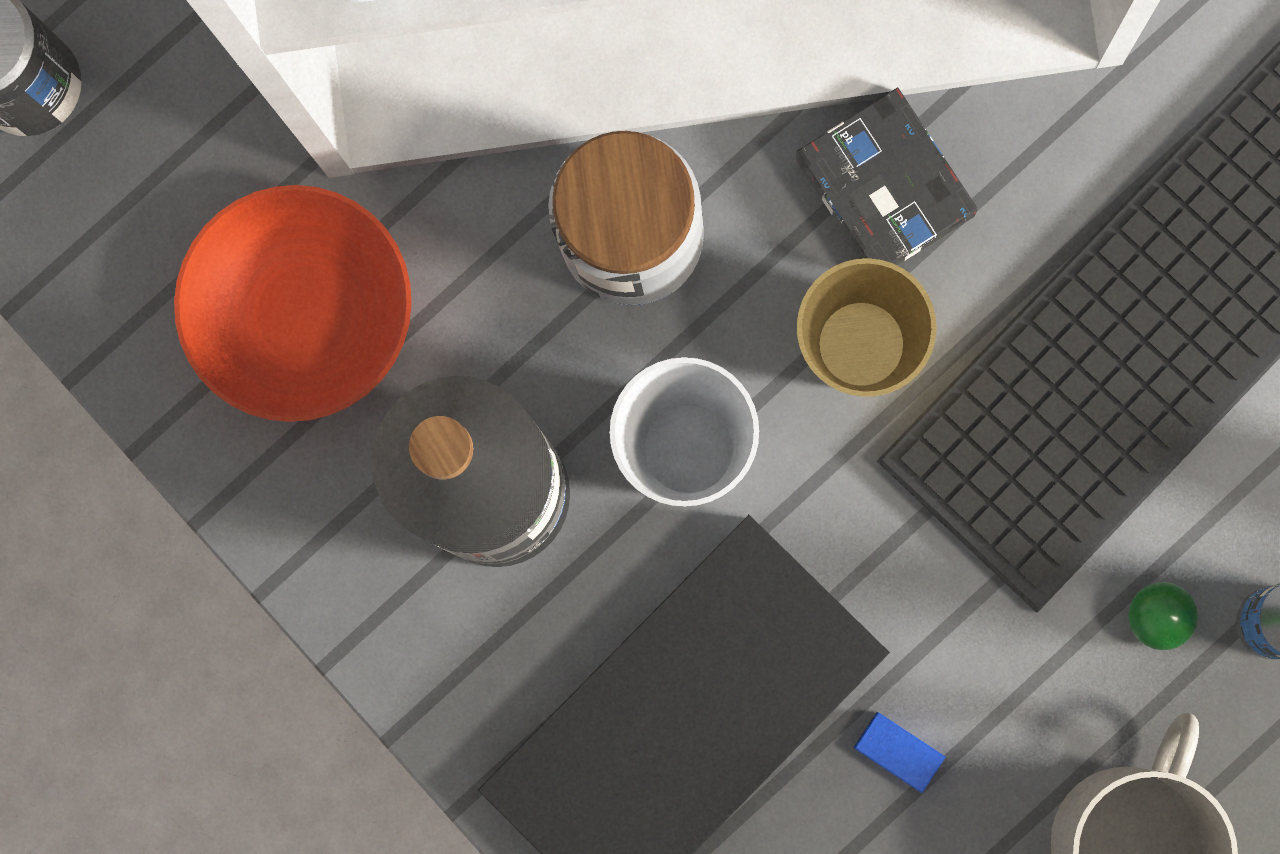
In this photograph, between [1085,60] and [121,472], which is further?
[121,472]

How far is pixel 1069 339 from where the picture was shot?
1640 mm

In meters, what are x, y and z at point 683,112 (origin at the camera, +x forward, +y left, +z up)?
(1.664, -0.026, 0.189)

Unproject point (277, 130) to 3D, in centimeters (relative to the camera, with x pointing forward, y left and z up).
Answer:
(168.9, 22.1, 18.1)

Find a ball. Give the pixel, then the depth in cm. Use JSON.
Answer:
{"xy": [1163, 616], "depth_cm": 160.0}

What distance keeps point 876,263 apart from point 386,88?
0.321m

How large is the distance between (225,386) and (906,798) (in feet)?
1.544

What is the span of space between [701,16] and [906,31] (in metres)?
0.124

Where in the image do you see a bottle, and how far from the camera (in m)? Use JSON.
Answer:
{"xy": [470, 472], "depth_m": 1.377}

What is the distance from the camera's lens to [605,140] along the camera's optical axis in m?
1.559

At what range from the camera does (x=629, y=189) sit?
1.556m

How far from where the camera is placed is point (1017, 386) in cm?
163.9

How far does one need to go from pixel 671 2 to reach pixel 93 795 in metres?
1.173

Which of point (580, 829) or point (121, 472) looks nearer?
point (580, 829)

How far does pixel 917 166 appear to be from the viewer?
5.386 ft

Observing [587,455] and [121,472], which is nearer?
[587,455]

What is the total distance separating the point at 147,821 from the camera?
2534 mm

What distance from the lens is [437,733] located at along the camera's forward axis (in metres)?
1.649

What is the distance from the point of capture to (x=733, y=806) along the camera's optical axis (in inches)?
63.10
